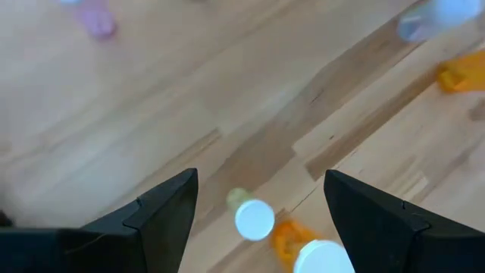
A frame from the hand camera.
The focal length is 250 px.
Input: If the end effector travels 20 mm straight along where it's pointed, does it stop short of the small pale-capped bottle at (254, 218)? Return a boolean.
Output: true
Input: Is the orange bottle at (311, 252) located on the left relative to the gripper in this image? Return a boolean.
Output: false
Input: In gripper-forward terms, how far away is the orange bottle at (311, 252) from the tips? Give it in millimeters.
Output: About 39 mm along the axis.
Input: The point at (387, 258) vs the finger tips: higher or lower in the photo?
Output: In the photo, the point at (387, 258) appears lower than the finger tips.
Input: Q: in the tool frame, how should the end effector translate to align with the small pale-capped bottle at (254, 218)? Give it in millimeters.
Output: 3 mm left and 54 mm down should do it.
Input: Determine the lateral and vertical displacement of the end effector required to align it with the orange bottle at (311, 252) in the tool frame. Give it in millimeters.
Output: To line the gripper up with the orange bottle at (311, 252) in its own frame, it should move 37 mm right and 80 mm down.
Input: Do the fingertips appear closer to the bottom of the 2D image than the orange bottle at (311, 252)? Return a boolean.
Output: False.
